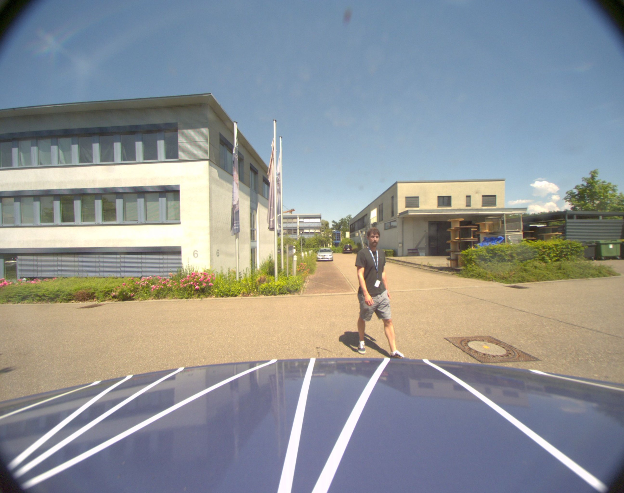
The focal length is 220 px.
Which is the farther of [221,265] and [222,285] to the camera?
[221,265]

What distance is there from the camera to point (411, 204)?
86.7 ft

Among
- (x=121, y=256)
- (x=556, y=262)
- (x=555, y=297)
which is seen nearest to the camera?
(x=555, y=297)

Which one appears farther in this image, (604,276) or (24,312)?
(604,276)

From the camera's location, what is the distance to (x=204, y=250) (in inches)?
444

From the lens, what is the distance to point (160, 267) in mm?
11705

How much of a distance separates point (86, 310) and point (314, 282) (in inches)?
321

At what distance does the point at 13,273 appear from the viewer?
48.3ft

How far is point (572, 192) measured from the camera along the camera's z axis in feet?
72.1

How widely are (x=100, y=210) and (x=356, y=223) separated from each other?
56.2m

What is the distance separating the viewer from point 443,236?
1050 inches

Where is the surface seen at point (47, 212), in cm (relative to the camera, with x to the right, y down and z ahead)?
(-1484, -202, 1225)

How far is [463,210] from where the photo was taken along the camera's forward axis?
2320 cm

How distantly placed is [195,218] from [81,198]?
22.5 ft

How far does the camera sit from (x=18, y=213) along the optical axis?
12.4m

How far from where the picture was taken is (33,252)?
12.3 metres

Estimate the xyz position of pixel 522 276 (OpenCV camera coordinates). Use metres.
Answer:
(8.20, 1.07, 8.59)

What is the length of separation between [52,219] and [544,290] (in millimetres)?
24017

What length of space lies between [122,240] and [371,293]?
46.1 feet

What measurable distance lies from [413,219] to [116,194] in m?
27.0

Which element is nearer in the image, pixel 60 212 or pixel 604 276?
pixel 604 276

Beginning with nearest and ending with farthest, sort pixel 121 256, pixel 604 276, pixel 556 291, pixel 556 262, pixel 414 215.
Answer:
pixel 556 291 → pixel 604 276 → pixel 556 262 → pixel 121 256 → pixel 414 215

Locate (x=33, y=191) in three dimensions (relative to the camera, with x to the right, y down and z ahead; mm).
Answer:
(-15474, -3184, 12140)
